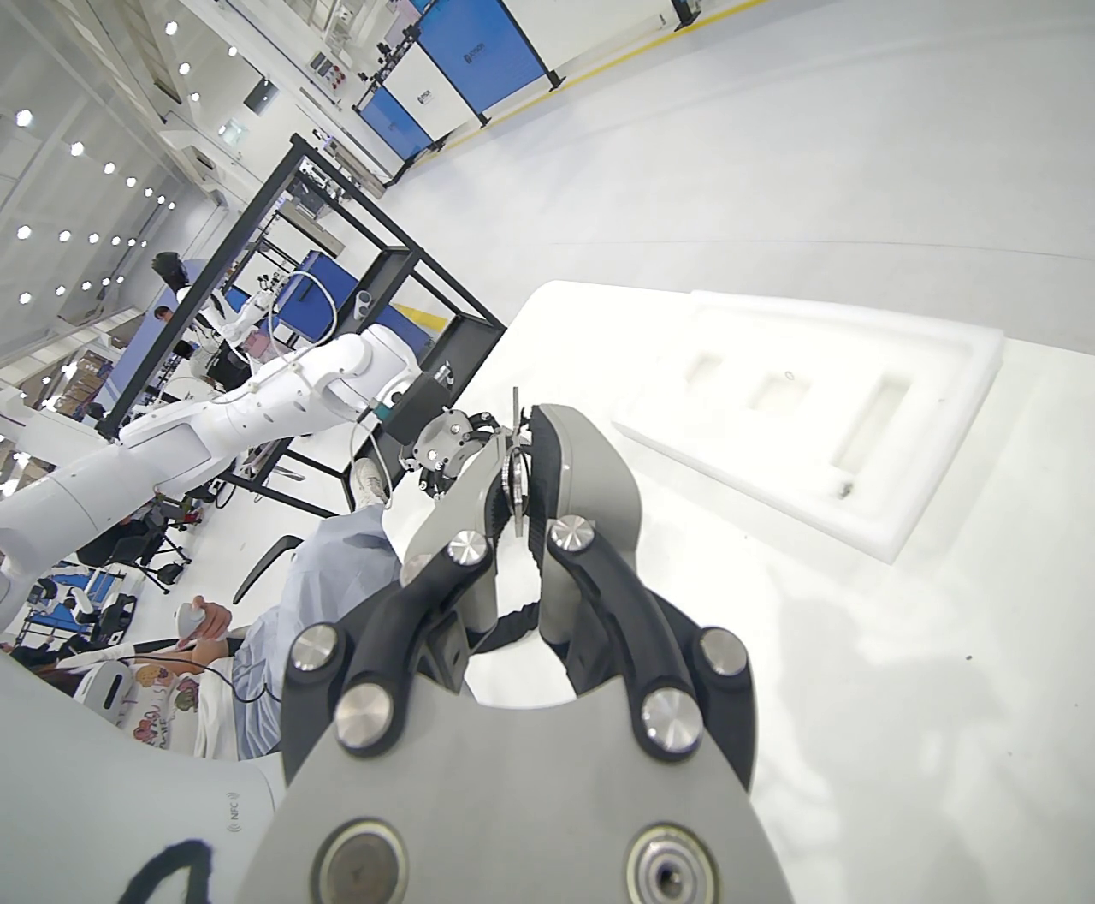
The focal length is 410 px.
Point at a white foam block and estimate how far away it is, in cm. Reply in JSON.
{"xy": [838, 415], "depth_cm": 36.4}
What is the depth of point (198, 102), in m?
4.45
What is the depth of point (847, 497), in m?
0.33
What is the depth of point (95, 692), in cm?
62.3
